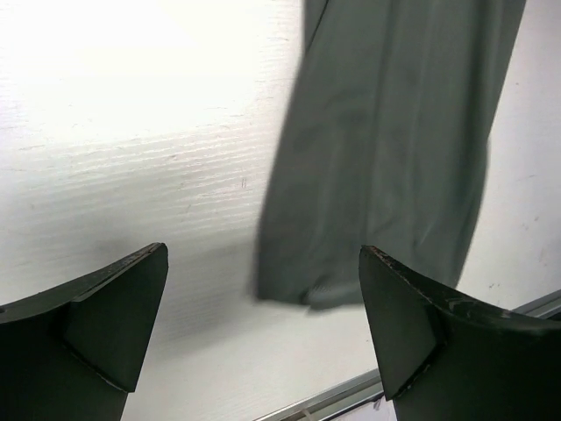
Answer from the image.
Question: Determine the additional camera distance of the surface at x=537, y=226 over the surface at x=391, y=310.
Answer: 261 millimeters

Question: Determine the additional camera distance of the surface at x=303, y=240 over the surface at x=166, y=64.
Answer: 62 millimeters

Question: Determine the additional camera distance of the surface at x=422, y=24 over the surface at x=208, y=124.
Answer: 40 millimeters

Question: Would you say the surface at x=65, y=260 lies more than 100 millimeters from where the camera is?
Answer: yep

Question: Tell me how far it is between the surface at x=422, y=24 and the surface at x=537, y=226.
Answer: 262 millimeters

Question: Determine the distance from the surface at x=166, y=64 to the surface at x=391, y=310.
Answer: 175 millimeters

